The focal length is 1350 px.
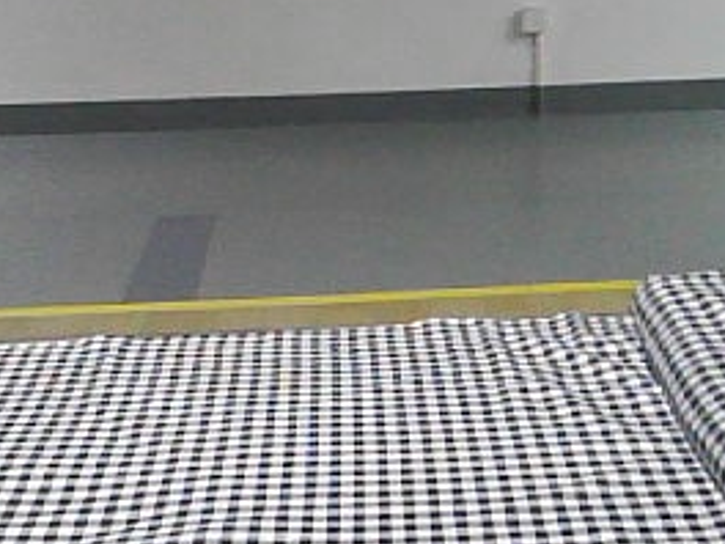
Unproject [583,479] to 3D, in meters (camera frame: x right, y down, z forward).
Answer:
(0.187, 0.176, 1.136)

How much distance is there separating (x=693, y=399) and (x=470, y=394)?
0.23 metres

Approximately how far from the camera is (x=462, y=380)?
1.36 meters

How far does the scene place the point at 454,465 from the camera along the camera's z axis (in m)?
1.18

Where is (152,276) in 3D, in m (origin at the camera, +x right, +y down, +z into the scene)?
(-0.504, 0.012, 3.350)

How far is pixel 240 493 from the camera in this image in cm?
115.8

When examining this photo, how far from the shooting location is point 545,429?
4.036 ft

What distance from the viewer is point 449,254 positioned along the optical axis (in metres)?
3.41

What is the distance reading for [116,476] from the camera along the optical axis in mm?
1203

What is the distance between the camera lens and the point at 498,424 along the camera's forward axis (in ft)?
4.10

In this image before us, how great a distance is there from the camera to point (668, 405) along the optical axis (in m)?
1.26

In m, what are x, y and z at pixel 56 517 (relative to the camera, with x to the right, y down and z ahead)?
(-0.250, 0.203, 1.142)

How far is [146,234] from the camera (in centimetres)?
369.2
